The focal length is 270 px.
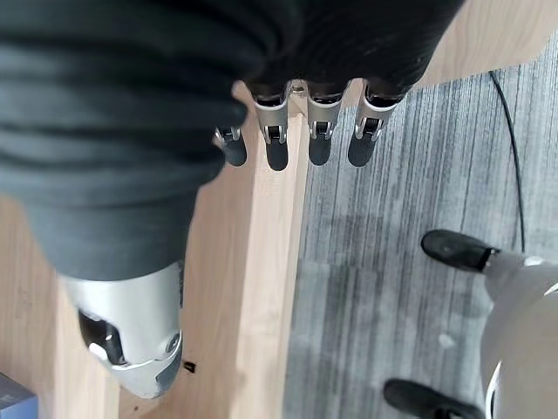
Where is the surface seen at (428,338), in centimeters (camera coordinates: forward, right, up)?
(56.9, 33.7, -23.9)

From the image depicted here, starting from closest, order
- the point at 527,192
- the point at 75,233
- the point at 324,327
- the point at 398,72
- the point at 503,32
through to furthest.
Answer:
the point at 75,233
the point at 398,72
the point at 503,32
the point at 527,192
the point at 324,327

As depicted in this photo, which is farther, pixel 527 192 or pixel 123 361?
pixel 527 192

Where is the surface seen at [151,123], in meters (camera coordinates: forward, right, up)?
(0.044, -0.018, 0.016)

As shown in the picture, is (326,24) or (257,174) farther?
(257,174)

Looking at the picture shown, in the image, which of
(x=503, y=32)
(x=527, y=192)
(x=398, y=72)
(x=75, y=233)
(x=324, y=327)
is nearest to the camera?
(x=75, y=233)

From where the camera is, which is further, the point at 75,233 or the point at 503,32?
the point at 503,32

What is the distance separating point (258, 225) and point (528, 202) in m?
0.53

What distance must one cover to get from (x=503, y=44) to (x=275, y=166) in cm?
46.1

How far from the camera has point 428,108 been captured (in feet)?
1.90

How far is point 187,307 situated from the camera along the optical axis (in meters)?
0.74

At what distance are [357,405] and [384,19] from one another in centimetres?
74.7

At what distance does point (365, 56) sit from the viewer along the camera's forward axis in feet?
0.25

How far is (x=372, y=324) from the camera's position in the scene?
0.62m

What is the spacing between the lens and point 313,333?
674 mm

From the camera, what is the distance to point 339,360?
645mm

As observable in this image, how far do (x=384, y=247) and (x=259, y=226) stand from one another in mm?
289

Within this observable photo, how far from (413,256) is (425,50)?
0.58 meters

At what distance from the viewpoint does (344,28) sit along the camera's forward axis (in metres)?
0.06

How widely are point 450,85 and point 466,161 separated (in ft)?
0.52

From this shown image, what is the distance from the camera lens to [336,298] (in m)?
0.65

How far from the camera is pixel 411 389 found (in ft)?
1.87

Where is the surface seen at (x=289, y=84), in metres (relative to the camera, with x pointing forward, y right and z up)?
(0.117, 0.010, 0.058)
